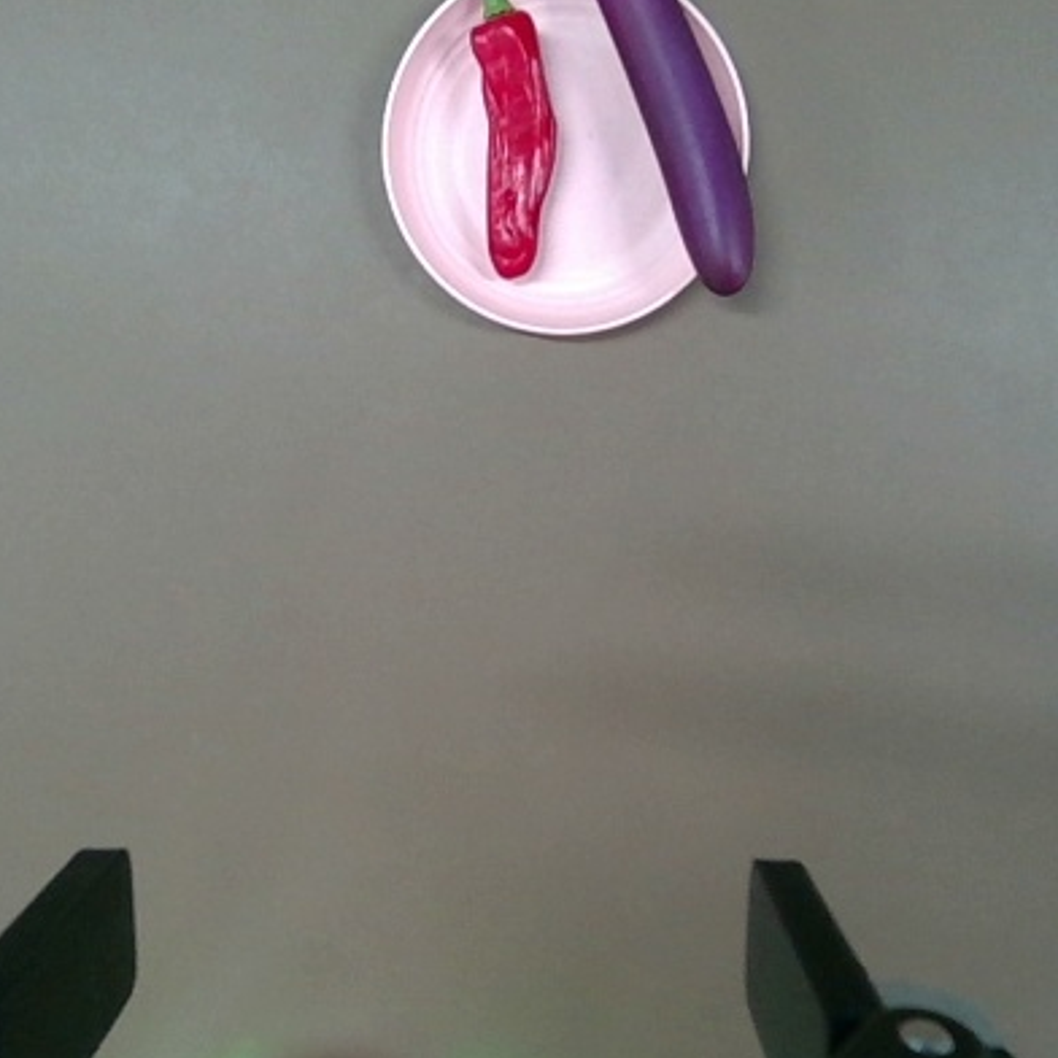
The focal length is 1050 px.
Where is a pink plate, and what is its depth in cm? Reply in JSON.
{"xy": [611, 268], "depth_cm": 59.1}
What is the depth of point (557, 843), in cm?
65.0
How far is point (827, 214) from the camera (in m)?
0.592
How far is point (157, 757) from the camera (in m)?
0.644
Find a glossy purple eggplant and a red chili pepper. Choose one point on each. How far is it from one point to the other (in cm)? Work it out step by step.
Glossy purple eggplant: at (670, 79), depth ~ 52.1 cm
Red chili pepper: at (508, 47), depth ~ 55.4 cm
Difference across the image ~ 8.7 cm
Depth difference = 55.4 - 52.1 = 3.3 cm
Distance = sqrt(difference across the image**2 + depth difference**2) = sqrt(8.7**2 + 3.3**2) = 9.3 cm
